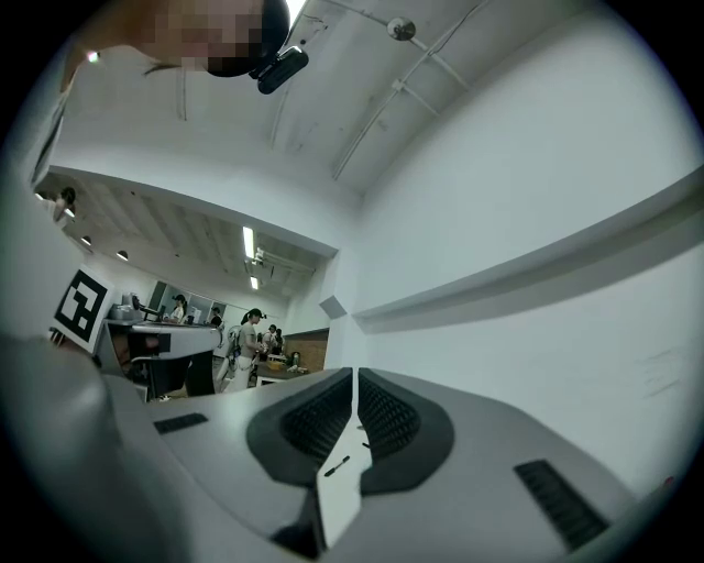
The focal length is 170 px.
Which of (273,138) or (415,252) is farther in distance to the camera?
(273,138)

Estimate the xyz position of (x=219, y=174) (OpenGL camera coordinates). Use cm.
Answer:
(-141.5, 115.8, -127.7)

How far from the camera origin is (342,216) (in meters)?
1.884

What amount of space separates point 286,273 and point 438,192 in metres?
4.600

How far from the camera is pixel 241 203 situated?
4.375 feet

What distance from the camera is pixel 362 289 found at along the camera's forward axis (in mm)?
1381

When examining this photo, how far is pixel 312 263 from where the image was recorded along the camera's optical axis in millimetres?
4079

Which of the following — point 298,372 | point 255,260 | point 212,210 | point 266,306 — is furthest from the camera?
point 266,306

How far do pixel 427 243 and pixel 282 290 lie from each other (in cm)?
607.7

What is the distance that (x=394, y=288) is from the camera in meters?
1.009

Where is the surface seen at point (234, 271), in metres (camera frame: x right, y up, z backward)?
(-4.705, 0.503, -5.770)

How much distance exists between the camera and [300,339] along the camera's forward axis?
3.690 meters

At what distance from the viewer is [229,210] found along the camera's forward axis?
1287 millimetres

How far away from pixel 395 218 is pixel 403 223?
152mm

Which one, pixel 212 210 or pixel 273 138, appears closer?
pixel 212 210

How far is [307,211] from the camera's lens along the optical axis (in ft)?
5.464

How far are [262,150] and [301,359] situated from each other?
359.9 cm

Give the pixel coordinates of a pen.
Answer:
(331,471)
